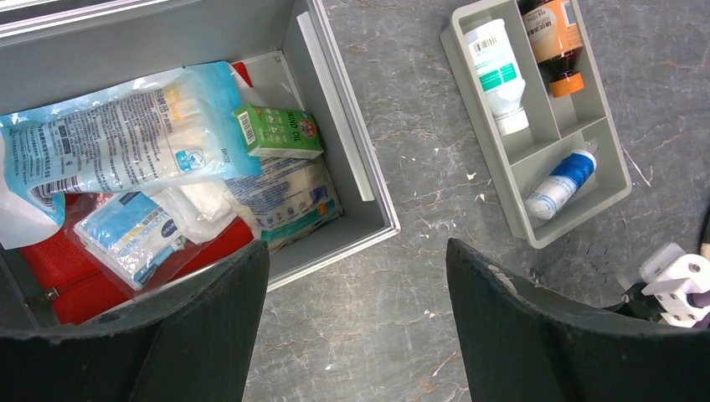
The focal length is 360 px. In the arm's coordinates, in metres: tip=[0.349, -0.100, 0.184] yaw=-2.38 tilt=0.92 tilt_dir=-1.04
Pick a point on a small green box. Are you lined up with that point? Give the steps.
Small green box: pixel (280, 130)
Spot straight below the gripper: (306, 226)
Offset right in the image ≈ -0.021 m
Offset up in the image ≈ 0.071 m
Image right, in the arm's axes = (cos(yaw), sin(yaw)) = (cos(-2.38), sin(-2.38)) = (-0.724, -0.690)
Image up, in the arm's axes = (-sin(yaw), cos(yaw)) = (0.690, -0.724)
Move = offset right * image right + offset up * image up = -0.021 * (-0.724, -0.690) + 0.071 * (0.690, -0.724) = (0.064, -0.037) m
New position = tip + move = (0.349, -0.100) + (0.064, -0.037) = (0.413, -0.137) m
Distance to move = sqrt(0.064^2 + (-0.037)^2) = 0.074 m
Lined up (within 0.02 m)? 0.074 >= 0.02, so no
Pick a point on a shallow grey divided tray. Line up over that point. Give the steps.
Shallow grey divided tray: pixel (570, 119)
Spot straight below the gripper: (306, 226)
Offset right in the image ≈ 0.295 m
Offset up in the image ≈ 0.108 m
Image right, in the arm's axes = (cos(yaw), sin(yaw)) = (cos(-2.38), sin(-2.38)) = (-0.724, -0.690)
Image up, in the arm's axes = (-sin(yaw), cos(yaw)) = (0.690, -0.724)
Move = offset right * image right + offset up * image up = 0.295 * (-0.724, -0.690) + 0.108 * (0.690, -0.724) = (-0.139, -0.282) m
New position = tip + move = (0.349, -0.100) + (-0.139, -0.282) = (0.210, -0.382) m
Distance to move = sqrt((-0.139)^2 + (-0.282)^2) = 0.314 m
Lined up to begin with (within 0.02 m)? 0.314 >= 0.02, so no
